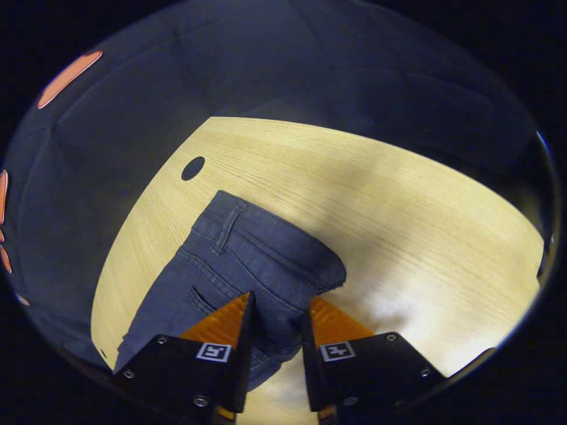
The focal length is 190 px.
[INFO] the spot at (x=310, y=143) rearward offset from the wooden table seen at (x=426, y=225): 9.0 centimeters.
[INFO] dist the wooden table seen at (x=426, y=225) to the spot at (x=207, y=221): 22.4 centimeters.
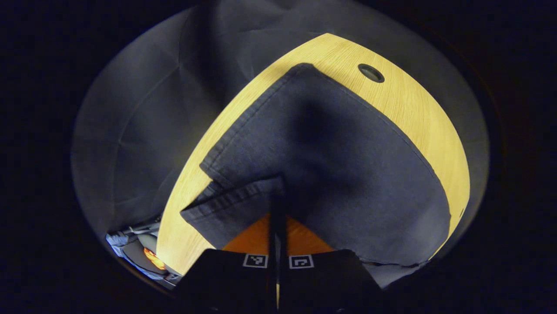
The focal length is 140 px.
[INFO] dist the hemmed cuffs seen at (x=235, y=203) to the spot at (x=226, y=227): 4.1 centimeters.
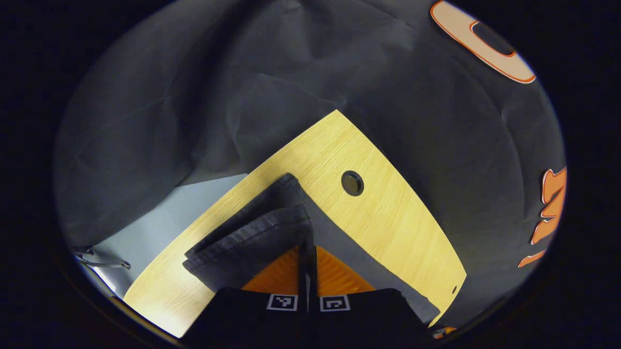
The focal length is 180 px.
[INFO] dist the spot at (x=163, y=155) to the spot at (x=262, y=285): 64.1 centimeters.
